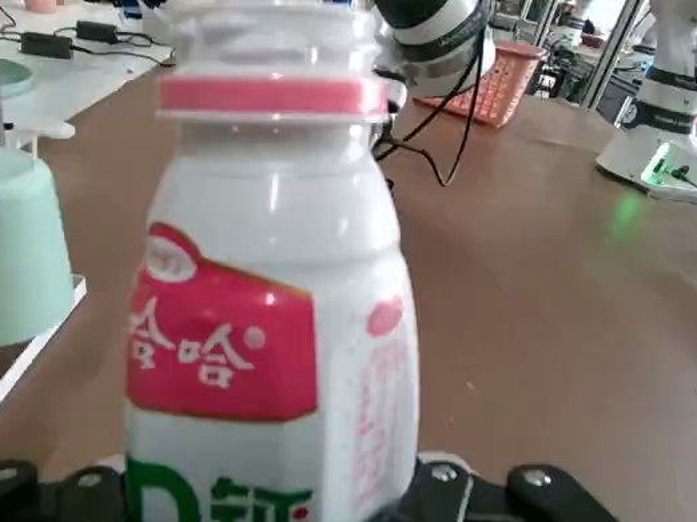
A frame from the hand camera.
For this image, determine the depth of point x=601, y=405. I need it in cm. Roughly 44.3 centimetres.
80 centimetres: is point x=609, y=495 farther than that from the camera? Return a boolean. False
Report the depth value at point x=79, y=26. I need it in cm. Roughly 114.3 centimetres.
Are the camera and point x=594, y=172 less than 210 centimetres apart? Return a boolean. True
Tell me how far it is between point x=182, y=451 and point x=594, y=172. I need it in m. Roughly 1.114 metres.
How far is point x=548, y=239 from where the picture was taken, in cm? Roughly 71.2 centimetres.
